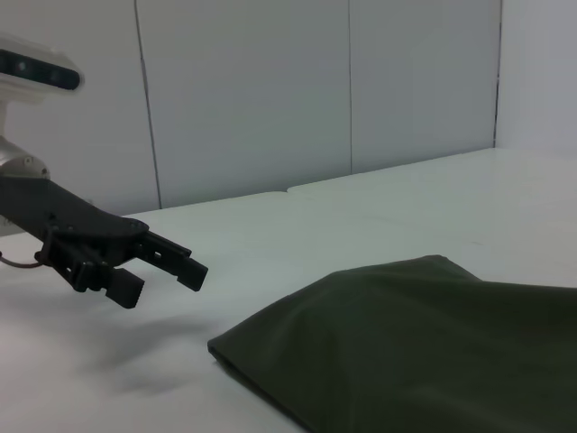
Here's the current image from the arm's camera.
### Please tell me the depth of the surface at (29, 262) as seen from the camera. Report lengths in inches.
24.8 in

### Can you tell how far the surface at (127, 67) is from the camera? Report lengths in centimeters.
83.5 cm

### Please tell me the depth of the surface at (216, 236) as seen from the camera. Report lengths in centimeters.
69.9 cm

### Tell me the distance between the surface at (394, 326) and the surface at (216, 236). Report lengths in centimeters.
33.8 cm

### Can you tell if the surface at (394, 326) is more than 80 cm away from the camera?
No

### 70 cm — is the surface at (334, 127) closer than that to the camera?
No

